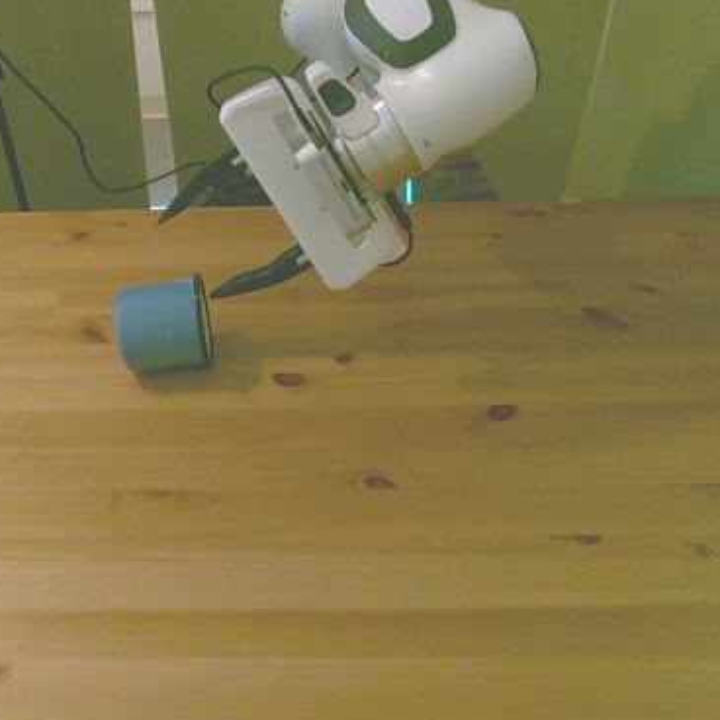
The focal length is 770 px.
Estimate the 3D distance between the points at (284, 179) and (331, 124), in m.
0.065
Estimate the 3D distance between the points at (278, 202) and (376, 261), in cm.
10.4
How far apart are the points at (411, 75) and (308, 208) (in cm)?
14.2
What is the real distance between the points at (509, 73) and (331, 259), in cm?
21.5
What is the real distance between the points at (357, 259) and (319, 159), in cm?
9.7
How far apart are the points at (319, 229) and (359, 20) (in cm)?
18.1
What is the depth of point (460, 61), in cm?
62.7
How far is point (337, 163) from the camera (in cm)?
66.1
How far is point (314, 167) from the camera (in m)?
0.671
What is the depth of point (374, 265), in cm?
69.7
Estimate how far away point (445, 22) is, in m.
0.629
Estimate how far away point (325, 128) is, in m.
0.648
